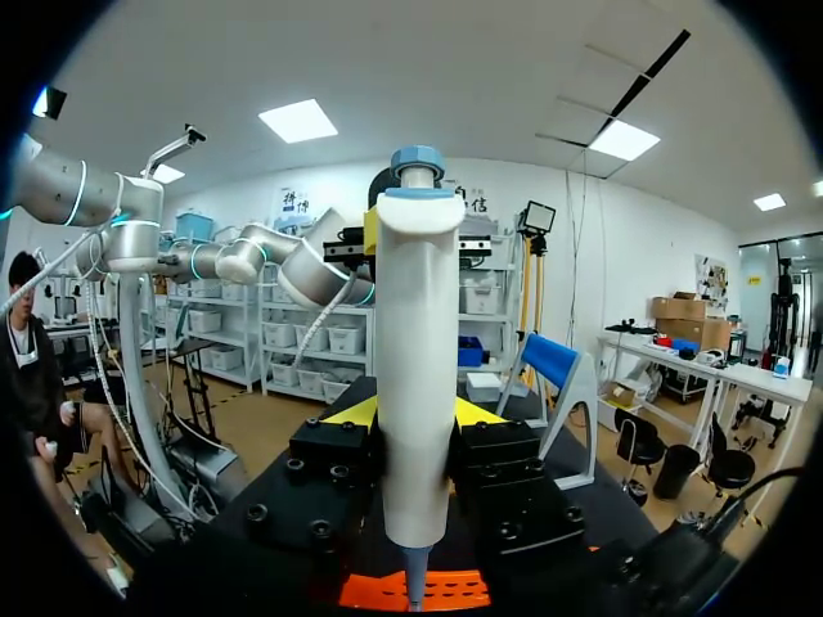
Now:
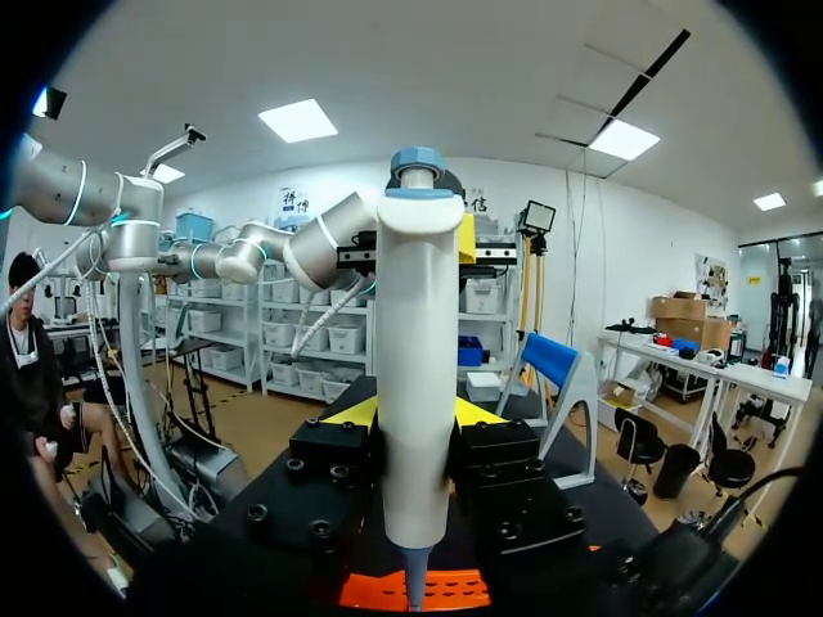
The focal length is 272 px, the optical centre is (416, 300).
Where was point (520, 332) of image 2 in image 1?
[520, 332]
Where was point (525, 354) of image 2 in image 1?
[525, 354]
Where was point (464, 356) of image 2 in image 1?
[464, 357]
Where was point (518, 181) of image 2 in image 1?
[518, 182]
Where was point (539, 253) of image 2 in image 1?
[539, 254]
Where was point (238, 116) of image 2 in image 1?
[238, 116]
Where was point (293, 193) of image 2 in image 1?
[294, 193]
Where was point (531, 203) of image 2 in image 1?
[531, 204]
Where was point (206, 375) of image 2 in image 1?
[206, 376]
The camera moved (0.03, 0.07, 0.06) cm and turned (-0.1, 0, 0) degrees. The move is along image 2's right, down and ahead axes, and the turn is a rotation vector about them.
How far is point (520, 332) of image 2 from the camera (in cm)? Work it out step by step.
In image 1: (520, 332)
Lens distortion: small
Without the rotation = (520, 332) rotated by (0.1, 0, 0) degrees = (520, 332)
Parallax in x = 520 - 520 = 0 px, too small to triangulate
Estimated depth: about 196.8 cm
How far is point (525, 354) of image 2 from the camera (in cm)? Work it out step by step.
In image 1: (525, 354)
Lens distortion: small
Without the rotation = (525, 354) rotated by (0.1, 0, 0) degrees = (525, 354)
Parallax in x = 525 - 525 = 0 px, too small to triangulate
Estimated depth: about 62.6 cm
